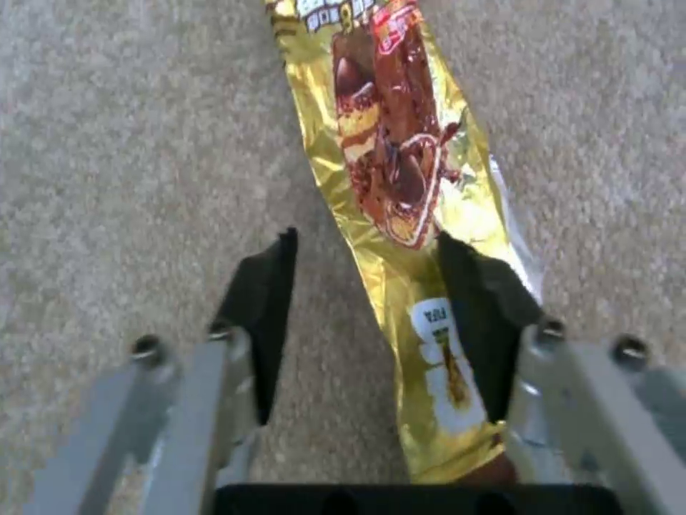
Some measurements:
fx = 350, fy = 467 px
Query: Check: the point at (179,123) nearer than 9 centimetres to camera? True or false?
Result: false
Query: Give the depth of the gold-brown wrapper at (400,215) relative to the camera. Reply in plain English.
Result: The gold-brown wrapper at (400,215) lies at roughly 12.7 centimetres from the camera.
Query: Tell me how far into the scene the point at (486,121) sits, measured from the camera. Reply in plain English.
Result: The point at (486,121) appears at a camera distance of 15.0 centimetres.
